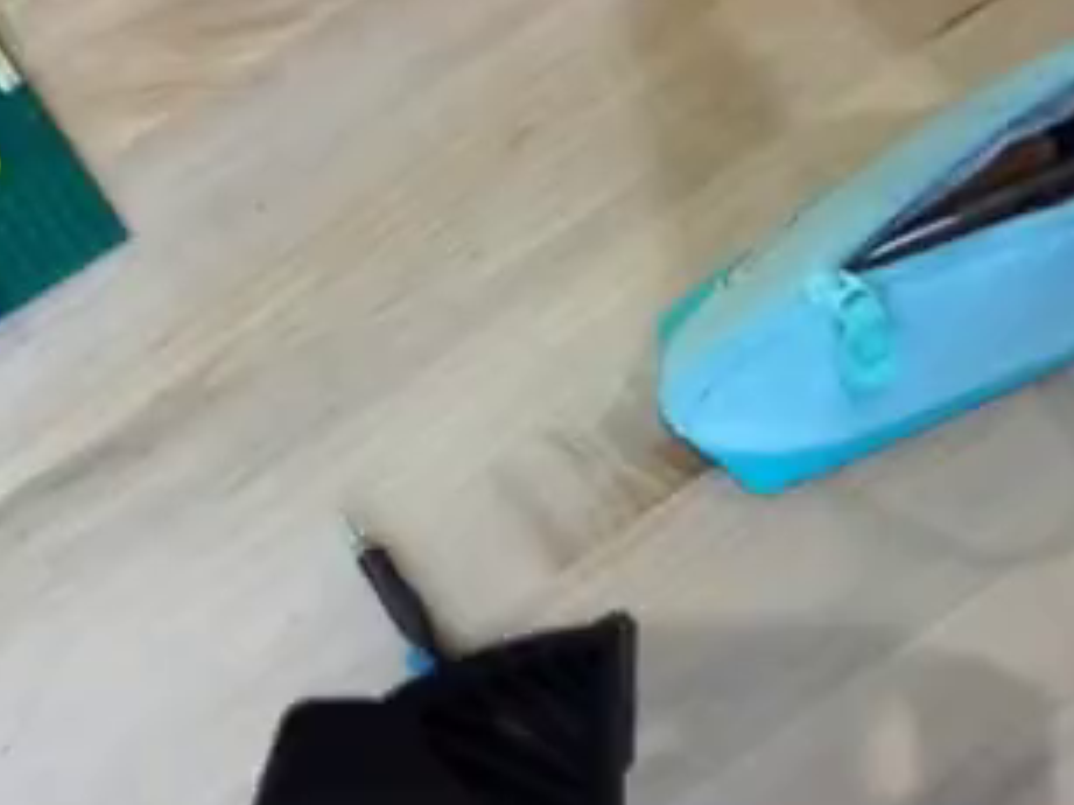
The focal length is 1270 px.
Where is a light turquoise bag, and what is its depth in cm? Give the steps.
Location: (834, 327)
Edges: (929, 124), (1051, 369)
Span in the image = √((1051 - 929)² + (369 - 124)²) = 274 px
True span ≈ 9.0 cm
Distance = focal length × true span / span in the image = 1270 × 9.0 / 274 = 41.7 cm
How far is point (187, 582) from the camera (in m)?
0.46
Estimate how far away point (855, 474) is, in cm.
46.5
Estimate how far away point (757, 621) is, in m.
0.46
